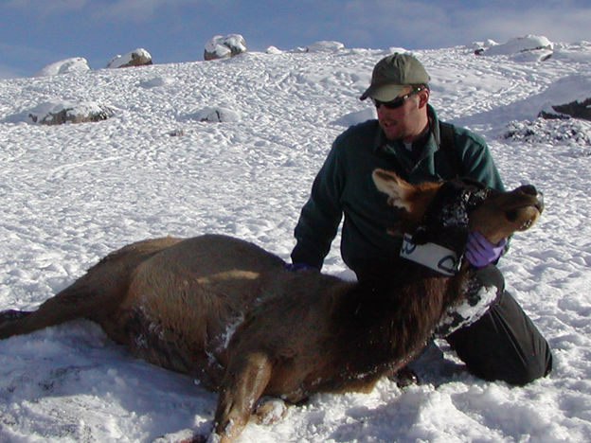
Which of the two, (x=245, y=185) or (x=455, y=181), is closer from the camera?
(x=455, y=181)

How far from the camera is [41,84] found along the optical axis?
27244 mm

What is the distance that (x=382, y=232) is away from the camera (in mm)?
4093

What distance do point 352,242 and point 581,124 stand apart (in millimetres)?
15203

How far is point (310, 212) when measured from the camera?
4.48 metres

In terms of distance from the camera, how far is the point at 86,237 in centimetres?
715

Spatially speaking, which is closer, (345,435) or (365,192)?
(345,435)

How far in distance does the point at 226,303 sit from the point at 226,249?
617 millimetres

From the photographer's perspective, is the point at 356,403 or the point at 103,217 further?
the point at 103,217

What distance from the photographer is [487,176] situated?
155 inches

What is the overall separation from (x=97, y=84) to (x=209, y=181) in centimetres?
1799

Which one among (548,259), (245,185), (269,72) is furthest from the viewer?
(269,72)

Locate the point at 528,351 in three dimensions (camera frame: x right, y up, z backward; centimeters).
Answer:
(151, -85, -372)

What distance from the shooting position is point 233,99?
24.0 m

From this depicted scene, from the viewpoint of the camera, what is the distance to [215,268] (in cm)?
384

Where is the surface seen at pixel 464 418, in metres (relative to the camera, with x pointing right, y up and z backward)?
(0.93, -1.08, -3.14)

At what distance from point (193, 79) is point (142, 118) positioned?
8.58 metres

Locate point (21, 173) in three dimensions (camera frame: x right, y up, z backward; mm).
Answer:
(-5903, 1030, -12349)

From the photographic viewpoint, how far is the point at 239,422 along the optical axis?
285cm

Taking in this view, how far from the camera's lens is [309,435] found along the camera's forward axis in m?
3.02

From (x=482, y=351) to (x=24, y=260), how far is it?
15.2ft

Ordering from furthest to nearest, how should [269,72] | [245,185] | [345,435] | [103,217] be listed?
[269,72]
[245,185]
[103,217]
[345,435]

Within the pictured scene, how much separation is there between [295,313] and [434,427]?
0.97 meters
